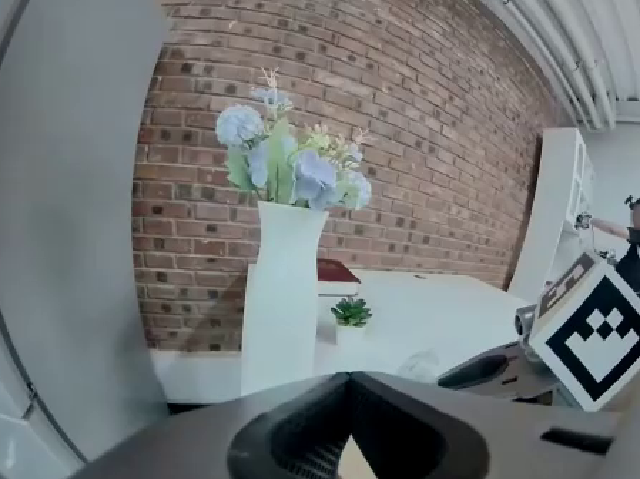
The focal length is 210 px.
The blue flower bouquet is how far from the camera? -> 17.7 centimeters
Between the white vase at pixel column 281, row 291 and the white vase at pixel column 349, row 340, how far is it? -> 20.7 centimeters
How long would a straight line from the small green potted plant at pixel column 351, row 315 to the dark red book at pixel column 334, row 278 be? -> 25.9 centimeters
